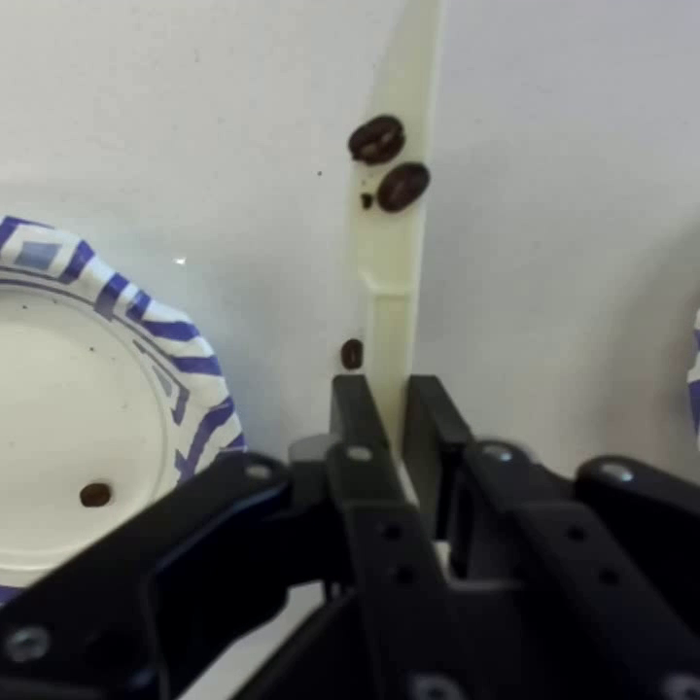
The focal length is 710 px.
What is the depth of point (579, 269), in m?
0.224
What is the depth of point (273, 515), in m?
0.117
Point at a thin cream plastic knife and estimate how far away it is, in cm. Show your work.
Location: (389, 234)
Edges: (349, 219), (424, 227)
Span in pixels = √((424 − 349)² + (227 − 219)²) = 75 px
True span ≈ 1.5 cm
Distance = focal length × true span ÷ span in pixels = 710 × 1.5 ÷ 75 = 14.2 cm
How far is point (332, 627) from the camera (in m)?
0.088
